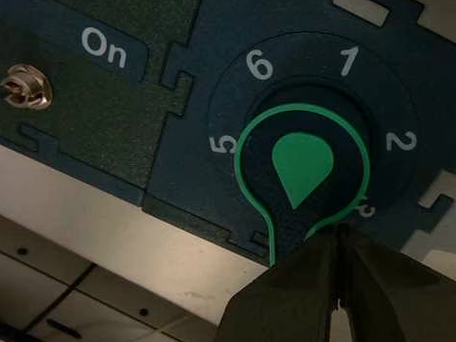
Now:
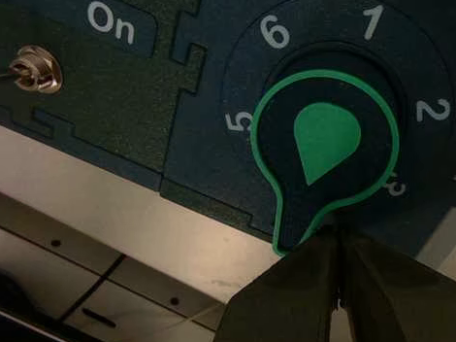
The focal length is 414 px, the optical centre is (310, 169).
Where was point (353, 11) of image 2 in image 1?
[331, 50]
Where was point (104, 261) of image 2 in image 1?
[73, 271]
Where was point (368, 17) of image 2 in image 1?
[344, 57]
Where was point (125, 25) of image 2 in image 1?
[118, 51]
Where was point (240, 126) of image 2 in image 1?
[223, 149]
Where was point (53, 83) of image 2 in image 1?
[43, 100]
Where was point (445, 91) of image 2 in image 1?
[412, 125]
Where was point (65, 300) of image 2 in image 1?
[29, 311]
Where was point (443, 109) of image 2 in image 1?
[410, 140]
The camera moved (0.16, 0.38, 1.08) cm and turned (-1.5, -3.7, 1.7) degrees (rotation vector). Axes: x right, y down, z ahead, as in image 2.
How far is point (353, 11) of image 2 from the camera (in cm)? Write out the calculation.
Same point in image 1: (331, 50)
Lens distortion: small
Without the rotation = (331, 50) rotated by (1.5, 3.7, -1.7) degrees = (354, 37)
Shift in y = 37 − 11 = 26 px
Pixels from centre = 37 − 169 = -132 px
Depth = (focal length × move down − pixels from centre × move ahead) / shift = (414 × 0.38 − (-132) × 1.08) / 26 = (157.32 − (-142.56)) / 26 = 299.88 / 26 = 11.5 cm
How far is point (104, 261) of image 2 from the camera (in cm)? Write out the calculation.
Same point in image 1: (73, 271)
Lens distortion: small
Without the rotation = (73, 271) rotated by (1.5, 3.7, -1.7) degrees = (111, 263)
Shift in x = 111 − 104 = 7 px, too small to triangulate
Depth by eye ≈ 44.9 cm
